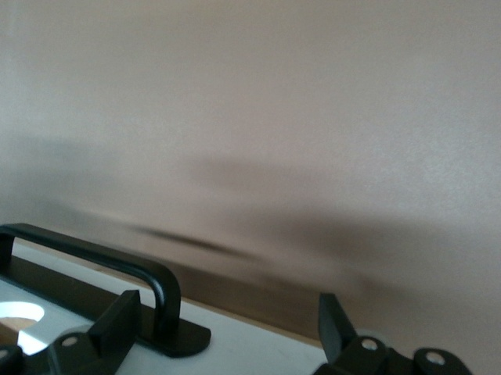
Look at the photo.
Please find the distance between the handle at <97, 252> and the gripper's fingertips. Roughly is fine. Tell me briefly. The fingertips are 88 mm from the handle at <97, 252>.
